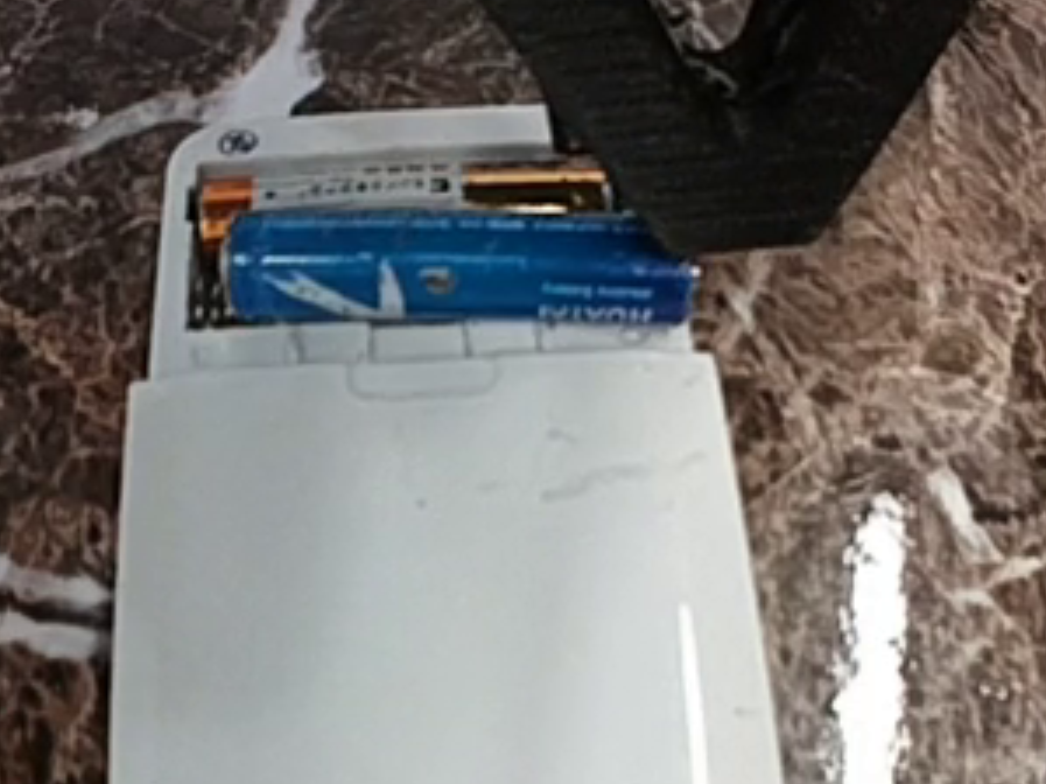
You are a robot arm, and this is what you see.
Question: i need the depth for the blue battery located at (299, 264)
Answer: About 11.0cm

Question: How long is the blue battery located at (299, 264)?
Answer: About 4.4cm

